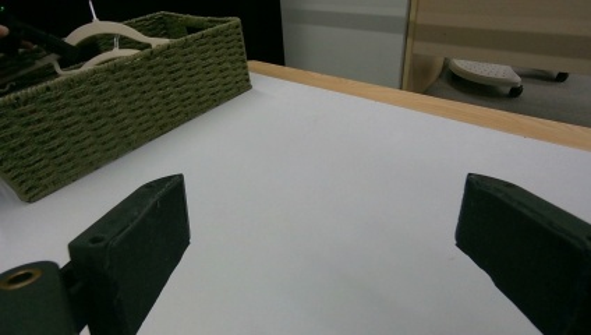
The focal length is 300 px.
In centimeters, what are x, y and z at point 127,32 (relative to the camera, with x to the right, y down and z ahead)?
(-28.9, -23.2, 52.0)

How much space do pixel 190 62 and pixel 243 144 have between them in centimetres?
15.8

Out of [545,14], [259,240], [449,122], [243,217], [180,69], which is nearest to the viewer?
[259,240]

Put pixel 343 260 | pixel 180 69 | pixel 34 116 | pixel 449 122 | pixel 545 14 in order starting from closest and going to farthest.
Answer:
pixel 343 260 < pixel 34 116 < pixel 449 122 < pixel 180 69 < pixel 545 14

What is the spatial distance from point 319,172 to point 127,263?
0.964 feet

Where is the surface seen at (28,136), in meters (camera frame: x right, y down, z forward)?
(-0.303, -0.036, 0.342)

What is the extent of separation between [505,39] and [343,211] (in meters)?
1.280

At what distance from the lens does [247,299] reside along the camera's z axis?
238 mm

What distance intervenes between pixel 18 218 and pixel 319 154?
358 millimetres

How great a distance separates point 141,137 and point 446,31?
133.1 centimetres

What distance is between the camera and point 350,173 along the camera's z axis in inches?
13.52

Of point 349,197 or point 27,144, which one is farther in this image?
point 27,144

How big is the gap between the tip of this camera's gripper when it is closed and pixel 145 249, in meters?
0.061

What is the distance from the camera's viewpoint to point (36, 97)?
1.103 ft

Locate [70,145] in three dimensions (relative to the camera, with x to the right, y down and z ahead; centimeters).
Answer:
(-28.0, -2.7, 37.4)

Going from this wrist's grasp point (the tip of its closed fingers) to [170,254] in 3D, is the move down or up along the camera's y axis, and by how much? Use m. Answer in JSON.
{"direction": "down", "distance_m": 0.018}

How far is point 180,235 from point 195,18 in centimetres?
57.2

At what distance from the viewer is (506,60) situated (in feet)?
3.944

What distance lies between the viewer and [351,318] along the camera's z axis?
21.8 centimetres

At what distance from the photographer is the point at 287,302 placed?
0.233m

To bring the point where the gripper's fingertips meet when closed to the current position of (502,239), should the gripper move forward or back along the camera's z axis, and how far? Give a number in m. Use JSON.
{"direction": "back", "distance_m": 0.035}

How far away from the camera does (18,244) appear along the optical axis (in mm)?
313

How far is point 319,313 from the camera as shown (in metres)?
0.223

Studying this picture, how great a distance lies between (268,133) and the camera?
0.431 meters

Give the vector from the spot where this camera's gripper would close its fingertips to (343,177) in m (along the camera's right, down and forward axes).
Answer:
(0.046, 0.005, 0.227)

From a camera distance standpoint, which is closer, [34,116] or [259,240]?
[259,240]
